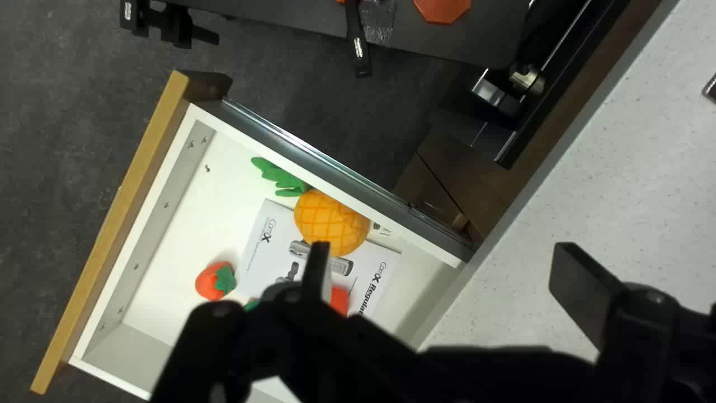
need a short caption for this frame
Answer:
Gripper over an open drawer of toy produce
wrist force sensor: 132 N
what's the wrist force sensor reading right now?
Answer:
The wrist force sensor reads 132 N.
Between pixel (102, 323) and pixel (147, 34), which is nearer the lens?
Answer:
Pixel (147, 34)
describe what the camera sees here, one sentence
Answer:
A black gripper is over an open white drawer with a wooden front that holds toy produce and a white printed sheet, with a pale speckled countertop to the right and a dark grey floor to the left.
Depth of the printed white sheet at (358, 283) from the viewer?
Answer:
61.3 centimeters
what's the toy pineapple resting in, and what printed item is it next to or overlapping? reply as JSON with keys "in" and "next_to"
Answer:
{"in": "open drawer", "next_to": "white printed sheet"}
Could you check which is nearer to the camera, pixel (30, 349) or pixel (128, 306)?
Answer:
Pixel (128, 306)
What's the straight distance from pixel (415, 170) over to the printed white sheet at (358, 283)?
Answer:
55.2 centimeters
